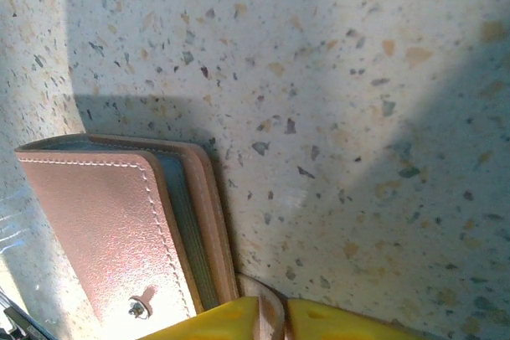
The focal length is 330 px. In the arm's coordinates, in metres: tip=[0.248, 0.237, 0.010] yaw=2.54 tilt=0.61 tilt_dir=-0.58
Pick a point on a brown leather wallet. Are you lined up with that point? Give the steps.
Brown leather wallet: pixel (131, 206)
Going straight down, the gripper lands at: (274, 312)
Offset right in the picture ≈ -0.034 m
Offset up in the picture ≈ 0.031 m
Picture right, in the arm's axes = (cos(yaw), sin(yaw)) = (cos(2.54), sin(2.54)) = (-0.824, 0.566)
Picture up, in the arm's axes = (-sin(yaw), cos(yaw)) = (-0.566, -0.824)
Move = offset right × picture right + offset up × picture up = -0.034 × (-0.824, 0.566) + 0.031 × (-0.566, -0.824) = (0.010, -0.045) m
Target = tip + move = (0.248, 0.237) + (0.010, -0.045) = (0.258, 0.192) m
Length of the move = √(0.010² + (-0.045)²) = 0.046 m
Lined up (within 0.02 m)? 0.046 ≥ 0.02, so no
